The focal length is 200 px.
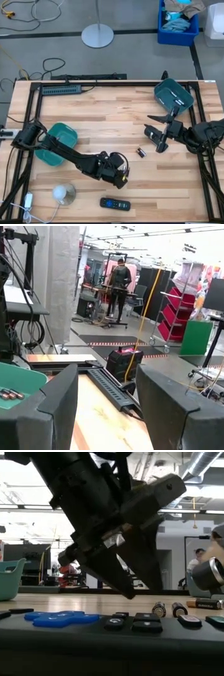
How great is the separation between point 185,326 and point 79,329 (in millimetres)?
2014

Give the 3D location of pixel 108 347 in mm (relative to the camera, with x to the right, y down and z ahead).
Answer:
(-83, 156, 3540)

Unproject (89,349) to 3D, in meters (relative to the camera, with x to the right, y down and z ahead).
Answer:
(-0.373, 0.184, 3.226)

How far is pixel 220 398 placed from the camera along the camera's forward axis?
2.715 meters

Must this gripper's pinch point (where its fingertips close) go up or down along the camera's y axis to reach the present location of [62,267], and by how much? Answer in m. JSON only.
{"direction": "up", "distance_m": 0.800}

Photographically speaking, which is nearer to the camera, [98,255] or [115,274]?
[115,274]

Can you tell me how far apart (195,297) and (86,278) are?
9.064ft

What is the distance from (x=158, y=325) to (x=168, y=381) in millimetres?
4241

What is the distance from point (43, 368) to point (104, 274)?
4750 millimetres

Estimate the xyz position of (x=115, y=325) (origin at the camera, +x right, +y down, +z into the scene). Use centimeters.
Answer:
(6.5, -29.7, 501.0)

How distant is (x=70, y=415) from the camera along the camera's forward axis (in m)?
0.089

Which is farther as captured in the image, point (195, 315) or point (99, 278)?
point (99, 278)

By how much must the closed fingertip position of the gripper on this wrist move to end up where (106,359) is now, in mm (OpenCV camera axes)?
(-95, 292, 2926)

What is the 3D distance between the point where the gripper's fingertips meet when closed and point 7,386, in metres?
0.553

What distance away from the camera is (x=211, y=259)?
469.1 centimetres

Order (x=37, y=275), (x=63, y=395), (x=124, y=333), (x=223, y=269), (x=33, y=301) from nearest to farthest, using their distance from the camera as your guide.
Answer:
(x=63, y=395)
(x=33, y=301)
(x=37, y=275)
(x=223, y=269)
(x=124, y=333)

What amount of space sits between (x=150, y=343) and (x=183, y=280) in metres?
1.317

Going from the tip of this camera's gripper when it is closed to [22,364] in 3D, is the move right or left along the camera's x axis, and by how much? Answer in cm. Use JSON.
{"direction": "left", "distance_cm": 31.0}

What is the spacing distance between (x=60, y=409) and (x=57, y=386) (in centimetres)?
1.0

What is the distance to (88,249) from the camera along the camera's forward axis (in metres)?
5.230

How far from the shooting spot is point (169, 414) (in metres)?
0.077

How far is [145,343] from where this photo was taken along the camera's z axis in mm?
4180

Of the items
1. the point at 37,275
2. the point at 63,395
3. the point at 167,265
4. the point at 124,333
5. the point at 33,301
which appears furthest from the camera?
the point at 167,265

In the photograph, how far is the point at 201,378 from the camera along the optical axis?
305.7cm

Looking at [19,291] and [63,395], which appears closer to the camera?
[63,395]

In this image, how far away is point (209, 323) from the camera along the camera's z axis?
3.725 meters

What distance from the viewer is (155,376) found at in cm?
9.0
